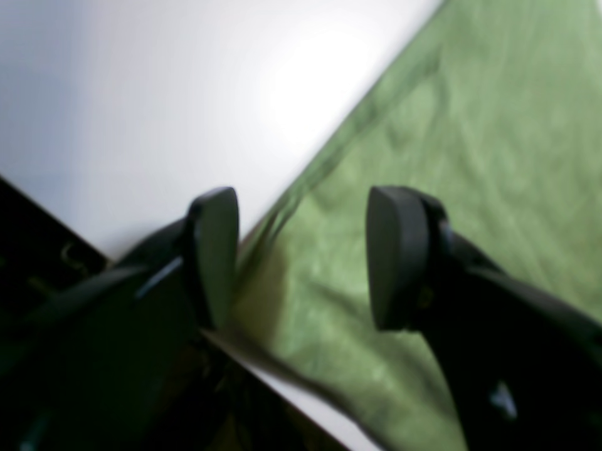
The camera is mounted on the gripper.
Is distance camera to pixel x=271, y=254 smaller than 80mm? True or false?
false
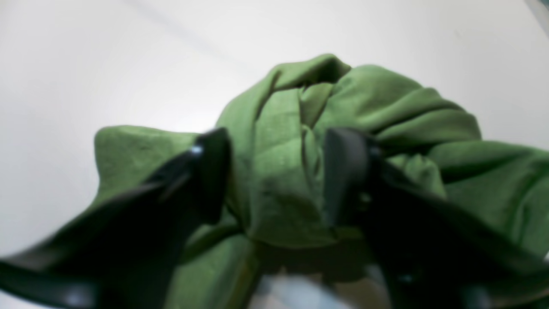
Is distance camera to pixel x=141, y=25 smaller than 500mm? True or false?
true
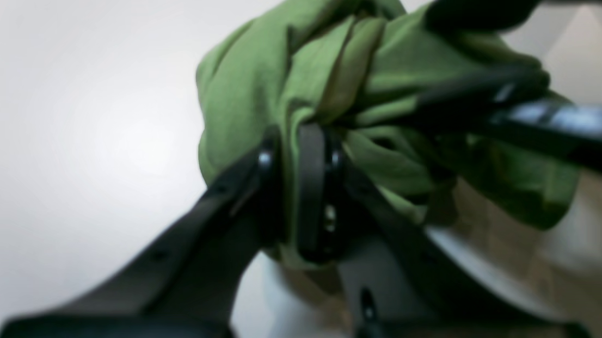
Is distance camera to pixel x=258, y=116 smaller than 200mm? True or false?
true
